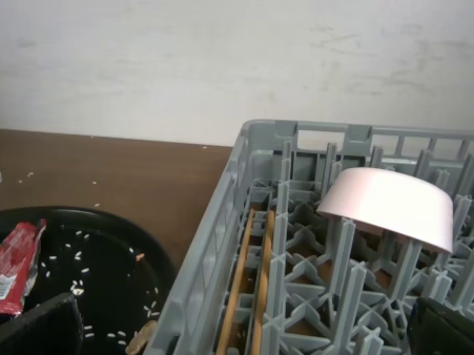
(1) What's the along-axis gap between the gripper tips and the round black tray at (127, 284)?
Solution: 18.9 cm
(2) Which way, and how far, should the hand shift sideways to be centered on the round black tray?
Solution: left: 11.0 cm
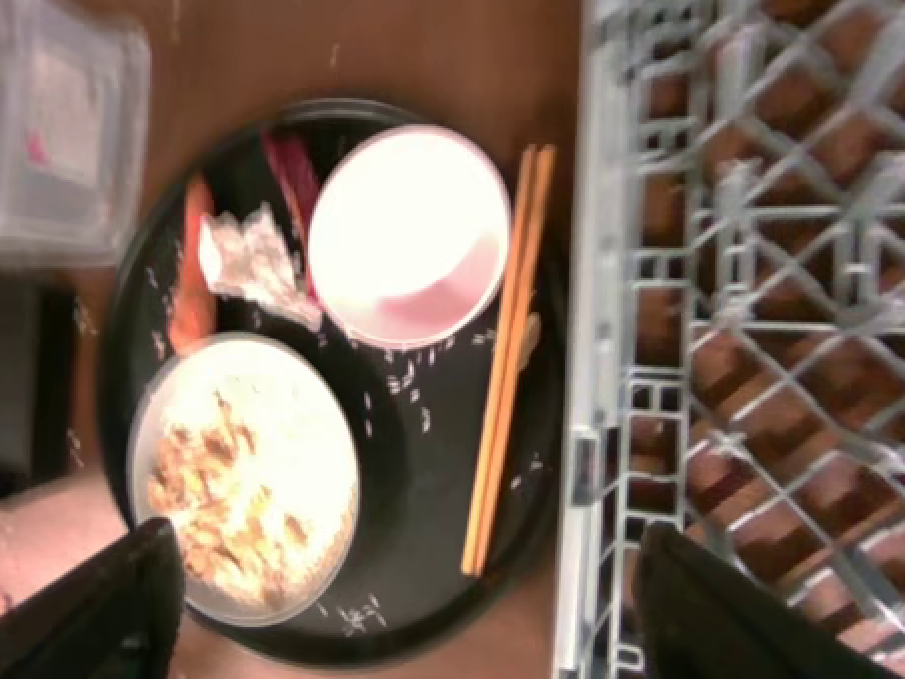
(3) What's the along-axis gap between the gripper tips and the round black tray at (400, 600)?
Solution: 21.3 cm
